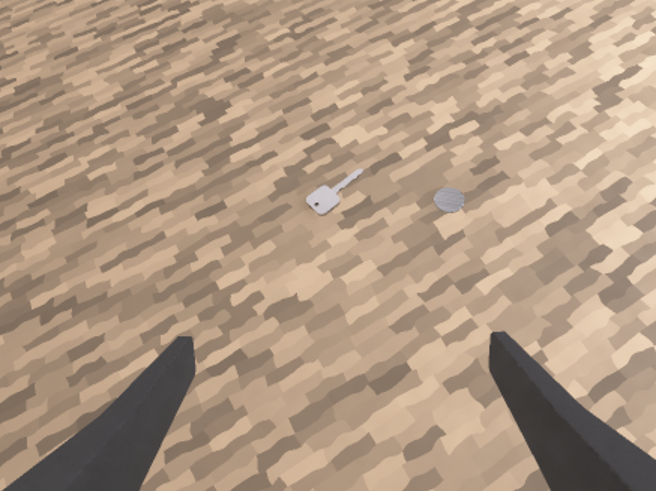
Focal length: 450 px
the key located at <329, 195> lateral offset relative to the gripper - left: 9 mm
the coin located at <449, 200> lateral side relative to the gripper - right
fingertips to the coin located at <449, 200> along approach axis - 243 mm
